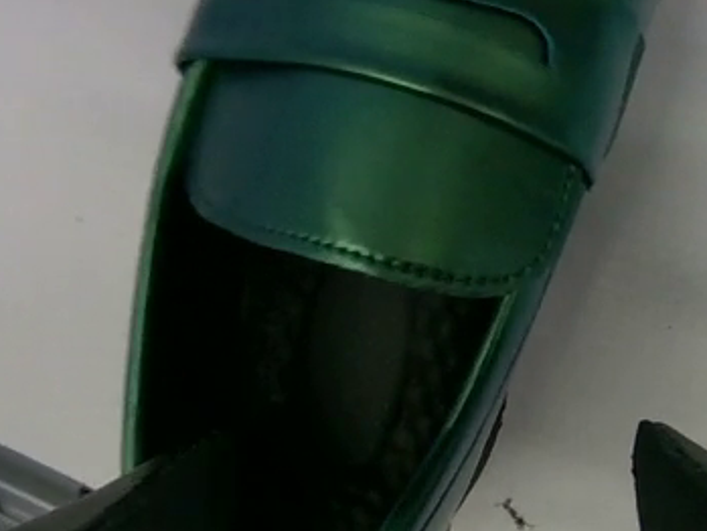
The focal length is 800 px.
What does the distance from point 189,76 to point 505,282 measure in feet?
0.25

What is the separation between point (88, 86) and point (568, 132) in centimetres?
18.2

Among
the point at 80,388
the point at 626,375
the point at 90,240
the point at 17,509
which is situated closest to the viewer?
the point at 626,375

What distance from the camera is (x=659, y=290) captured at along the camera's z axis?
0.680 ft

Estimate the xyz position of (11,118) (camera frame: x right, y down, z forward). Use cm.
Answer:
(-11.2, -4.8, 28.8)

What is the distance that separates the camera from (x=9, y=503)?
35.4 cm

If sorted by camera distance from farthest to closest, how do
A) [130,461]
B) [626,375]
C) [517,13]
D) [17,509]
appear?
[17,509] > [626,375] > [130,461] > [517,13]

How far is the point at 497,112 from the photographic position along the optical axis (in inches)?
5.21

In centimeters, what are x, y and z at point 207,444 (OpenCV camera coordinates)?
(-2.4, 3.0, 13.6)

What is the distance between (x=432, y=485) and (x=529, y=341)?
8.4 centimetres

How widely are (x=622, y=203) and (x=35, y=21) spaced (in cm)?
19.0

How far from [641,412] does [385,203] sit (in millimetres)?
126

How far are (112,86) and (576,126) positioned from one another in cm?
17.3

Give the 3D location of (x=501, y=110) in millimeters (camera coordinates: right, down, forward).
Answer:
(24, -25, 132)

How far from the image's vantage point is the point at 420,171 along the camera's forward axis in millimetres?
133

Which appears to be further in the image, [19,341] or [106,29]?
[19,341]

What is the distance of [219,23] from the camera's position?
158mm

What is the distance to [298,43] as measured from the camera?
0.472 feet

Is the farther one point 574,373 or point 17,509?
point 17,509

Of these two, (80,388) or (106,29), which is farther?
(80,388)

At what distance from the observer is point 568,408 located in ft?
0.75

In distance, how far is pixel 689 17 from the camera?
186mm

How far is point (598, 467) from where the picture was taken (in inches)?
9.05
